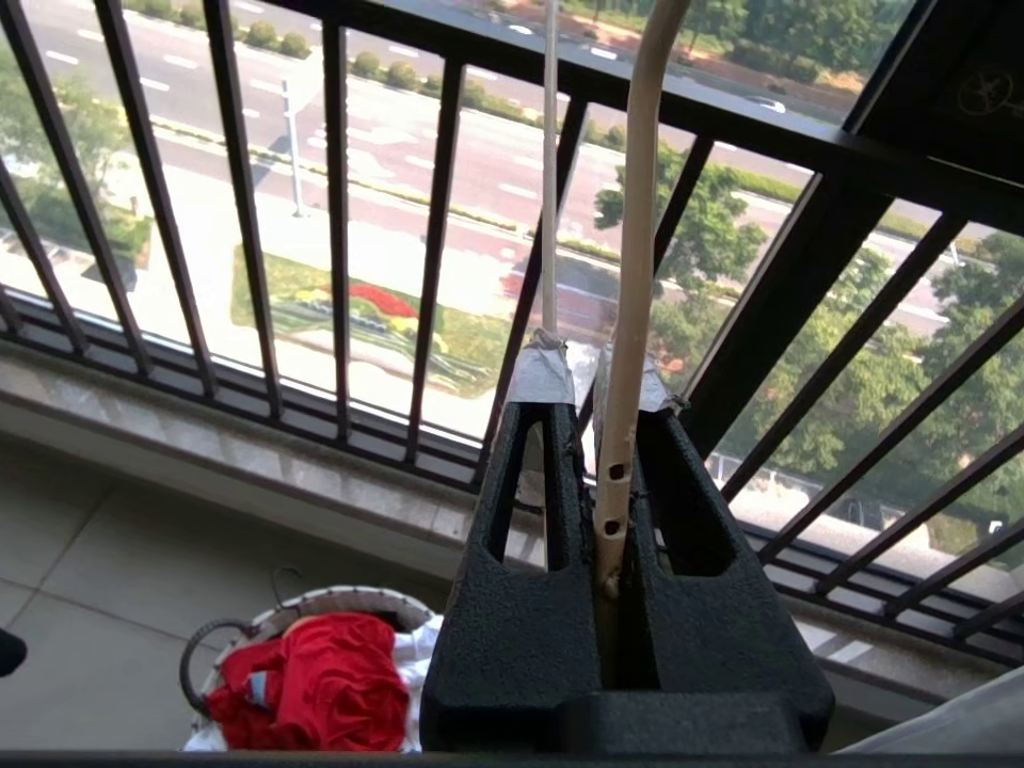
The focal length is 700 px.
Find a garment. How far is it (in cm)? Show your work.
Position in the image: (309, 694)
Opposite edges: (224, 682), (401, 682)
Size in pixels = 401 - 224 = 177 px
True size ≈ 23.3 cm
Distance = focal length × true size / size in pixels = 700 × 23.3 / 177 = 92.1 cm
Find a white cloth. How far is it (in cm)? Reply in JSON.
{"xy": [414, 646], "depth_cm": 99.7}
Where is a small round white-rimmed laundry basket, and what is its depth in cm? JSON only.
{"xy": [380, 601], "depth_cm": 106.6}
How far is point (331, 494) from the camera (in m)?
1.203
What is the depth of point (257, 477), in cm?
120.8
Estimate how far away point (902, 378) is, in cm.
84.2
